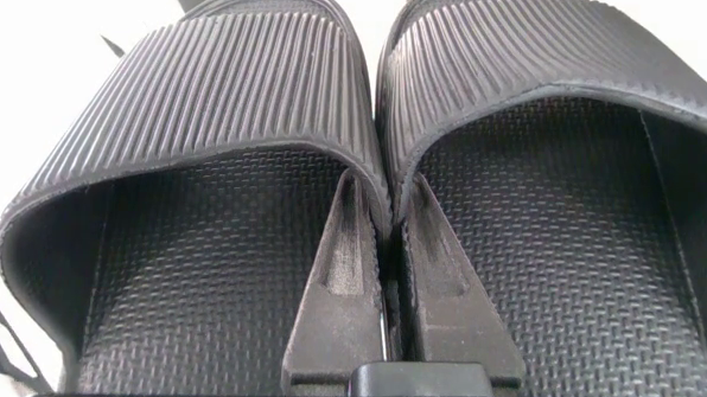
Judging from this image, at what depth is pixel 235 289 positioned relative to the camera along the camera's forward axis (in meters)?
0.12

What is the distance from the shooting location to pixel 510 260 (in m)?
0.12

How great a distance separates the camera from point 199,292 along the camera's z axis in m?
0.12

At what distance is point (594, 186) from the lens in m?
0.13

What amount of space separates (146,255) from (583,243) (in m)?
0.14

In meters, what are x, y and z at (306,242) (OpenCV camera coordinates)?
(-0.015, 0.014, 0.125)

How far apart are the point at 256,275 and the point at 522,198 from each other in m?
0.09

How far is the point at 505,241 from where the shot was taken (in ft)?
0.40

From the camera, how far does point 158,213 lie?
13.3cm

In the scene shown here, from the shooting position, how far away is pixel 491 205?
0.13 metres

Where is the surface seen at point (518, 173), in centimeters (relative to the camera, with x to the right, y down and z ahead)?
(5.6, -0.9, 13.1)

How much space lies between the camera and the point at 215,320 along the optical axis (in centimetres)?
11.5

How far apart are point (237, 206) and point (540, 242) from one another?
0.327ft

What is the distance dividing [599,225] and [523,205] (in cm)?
2.4
